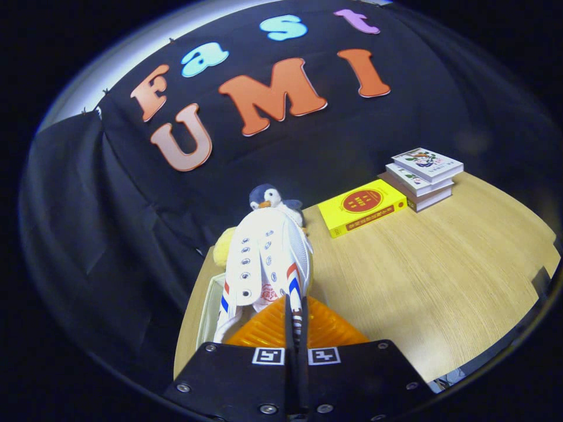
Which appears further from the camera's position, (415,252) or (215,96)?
(215,96)

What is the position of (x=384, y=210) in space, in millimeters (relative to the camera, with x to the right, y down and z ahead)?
(310, -6, 524)

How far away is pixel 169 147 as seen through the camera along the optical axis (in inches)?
30.87

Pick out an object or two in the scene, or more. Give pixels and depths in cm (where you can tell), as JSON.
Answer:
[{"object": "white shoe", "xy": [266, 258]}, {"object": "wooden table", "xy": [441, 282], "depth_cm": 25.6}, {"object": "yellow book", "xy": [363, 206], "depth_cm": 56.6}, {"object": "plush penguin", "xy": [268, 197], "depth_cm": 59.5}]

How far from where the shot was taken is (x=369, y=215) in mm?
530

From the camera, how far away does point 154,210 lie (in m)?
0.92

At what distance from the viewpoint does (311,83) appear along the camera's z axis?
60.7 cm

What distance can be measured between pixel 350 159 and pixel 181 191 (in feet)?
2.77

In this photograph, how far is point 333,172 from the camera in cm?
80.6

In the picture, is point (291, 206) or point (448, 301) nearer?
point (448, 301)

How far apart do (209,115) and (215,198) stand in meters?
0.46

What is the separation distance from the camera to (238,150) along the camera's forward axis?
788 millimetres

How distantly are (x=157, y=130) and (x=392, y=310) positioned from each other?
1.17m

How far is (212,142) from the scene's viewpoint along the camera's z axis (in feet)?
2.53

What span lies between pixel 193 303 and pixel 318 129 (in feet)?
2.94

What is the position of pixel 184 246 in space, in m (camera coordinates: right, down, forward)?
(-0.573, 0.230, 1.011)

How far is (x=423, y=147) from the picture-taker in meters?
0.69

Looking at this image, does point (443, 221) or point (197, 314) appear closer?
point (443, 221)
